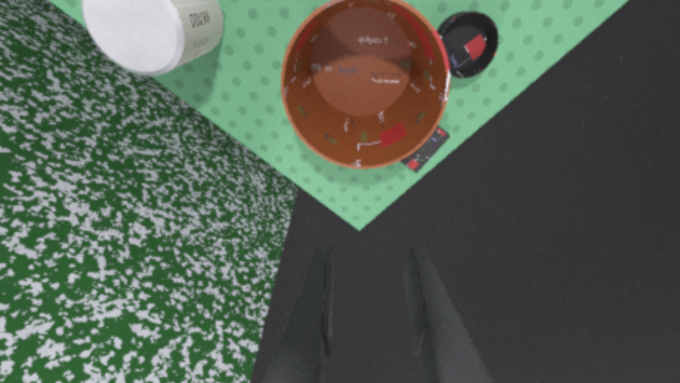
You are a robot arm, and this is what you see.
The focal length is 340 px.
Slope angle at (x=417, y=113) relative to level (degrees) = 84
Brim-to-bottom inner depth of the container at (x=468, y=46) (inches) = 1.1
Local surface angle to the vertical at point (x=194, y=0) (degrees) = 0
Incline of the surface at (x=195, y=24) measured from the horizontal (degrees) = 90
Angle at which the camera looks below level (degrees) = 59
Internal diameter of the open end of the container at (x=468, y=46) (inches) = 2.3
